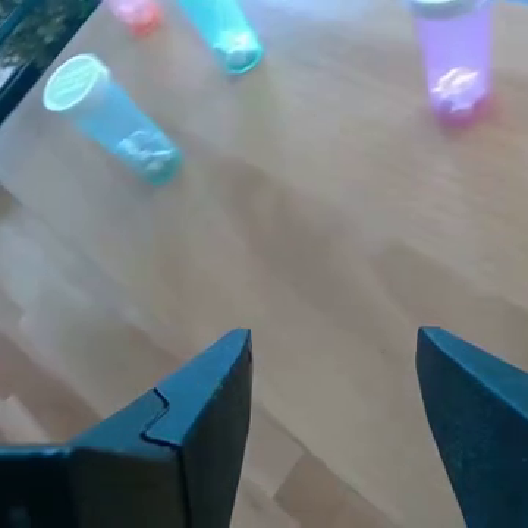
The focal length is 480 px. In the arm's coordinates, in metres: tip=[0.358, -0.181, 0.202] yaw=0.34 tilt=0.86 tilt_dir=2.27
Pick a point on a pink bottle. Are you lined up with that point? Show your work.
Pink bottle: pixel (452, 21)
Where the gripper would land if lowered straight down: (397, 388)
Error right in the picture ≈ 0.036 m
Error up in the picture ≈ 0.096 m
Picture right, in the arm's axes = (cos(yaw), sin(yaw)) = (cos(0.34), sin(0.34)) = (0.943, 0.333)
Picture up, in the arm's axes = (-sin(yaw), cos(yaw)) = (-0.333, 0.943)
Move = error right × picture right + error up × picture up = 0.036 × (0.943, 0.333) + 0.096 × (-0.333, 0.943) = (0.002, 0.103) m
New position = tip + move = (0.358, -0.181) + (0.002, 0.103) = (0.360, -0.078) m
Length of the move = √(0.002² + 0.103²) = 0.103 m
Lined up (within 0.02 m)? 0.103 ≥ 0.02, so no
